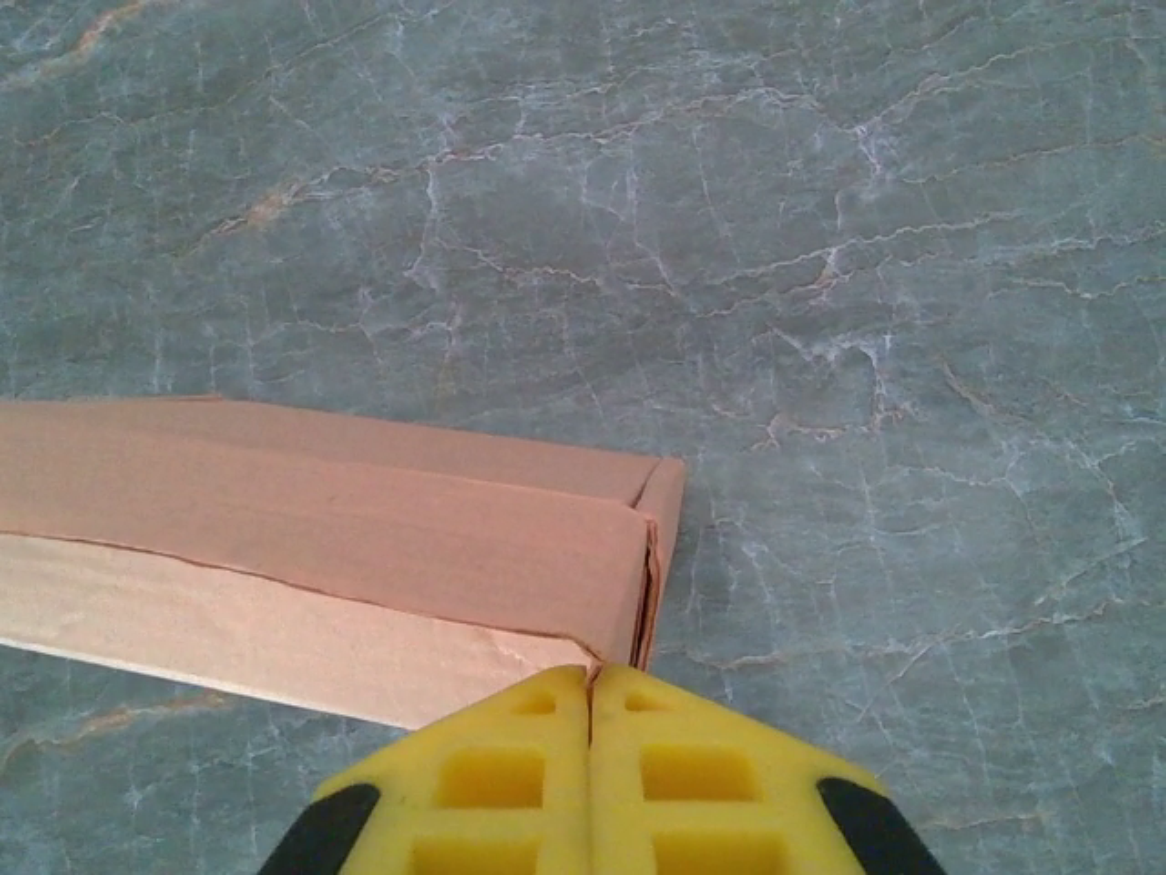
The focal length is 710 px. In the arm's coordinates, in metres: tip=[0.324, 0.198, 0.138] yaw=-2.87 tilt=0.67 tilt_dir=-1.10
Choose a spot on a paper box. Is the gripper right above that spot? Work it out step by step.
Paper box: pixel (354, 566)
Going straight down, the gripper lands at: (655, 631)
Error right in the picture: about -0.039 m
Error up in the picture: about 0.018 m
Picture right, in the arm's axes = (cos(yaw), sin(yaw)) = (cos(-2.87), sin(-2.87)) = (-0.963, -0.268)
Picture up, in the arm's axes = (-sin(yaw), cos(yaw)) = (0.268, -0.963)
Move = error right * picture right + error up * picture up = -0.039 * (-0.963, -0.268) + 0.018 * (0.268, -0.963) = (0.042, -0.007) m
New position = tip + move = (0.324, 0.198) + (0.042, -0.007) = (0.366, 0.191) m
Length of the move = sqrt(0.042^2 + (-0.007)^2) = 0.043 m
Lined up (within 0.02 m)? 0.043 >= 0.02, so no
